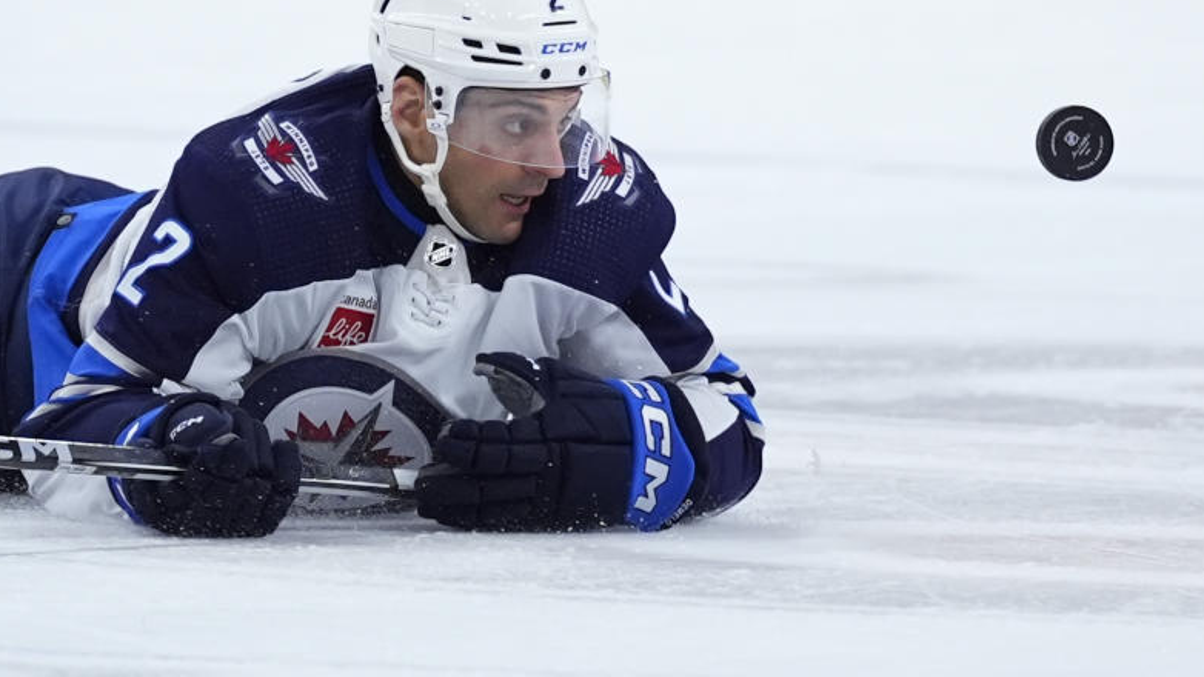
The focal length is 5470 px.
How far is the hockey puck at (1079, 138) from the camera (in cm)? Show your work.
Edges: (1035, 143), (1114, 143)
Physical size ≈ 8.8 cm
Apparent size = 1114 - 1035 = 79 px
Depth = focal length · physical size / apparent size = 5470 · 8.8 / 79 = 609.3 cm
